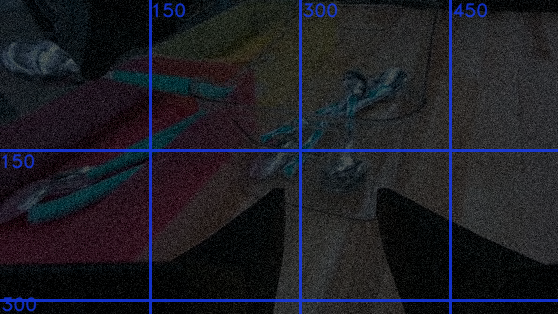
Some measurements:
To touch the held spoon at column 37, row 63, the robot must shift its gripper 23.0 centimetres to the left, 3.7 centimetres up and 16.1 centimetres forward.
